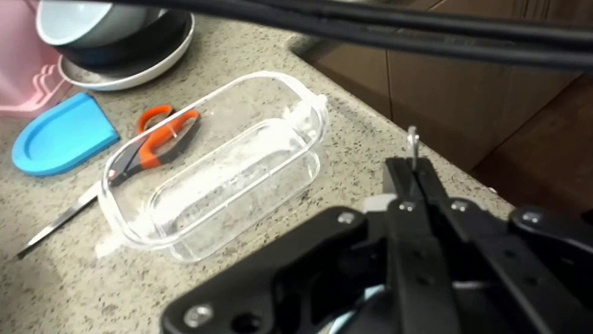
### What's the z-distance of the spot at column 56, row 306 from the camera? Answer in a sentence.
Seen from the camera, the spot at column 56, row 306 lies at a depth of 39.1 cm.

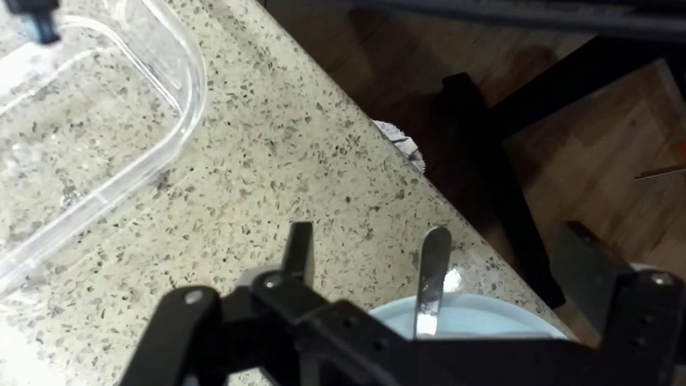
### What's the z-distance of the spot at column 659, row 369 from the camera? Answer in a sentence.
Seen from the camera, the spot at column 659, row 369 lies at a depth of 7.4 cm.

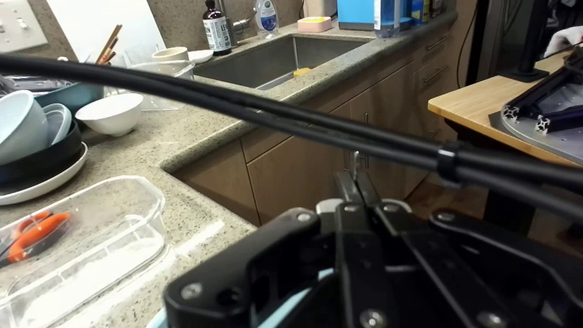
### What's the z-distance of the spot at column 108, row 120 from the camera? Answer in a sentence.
Seen from the camera, the spot at column 108, row 120 lies at a depth of 62.7 cm.

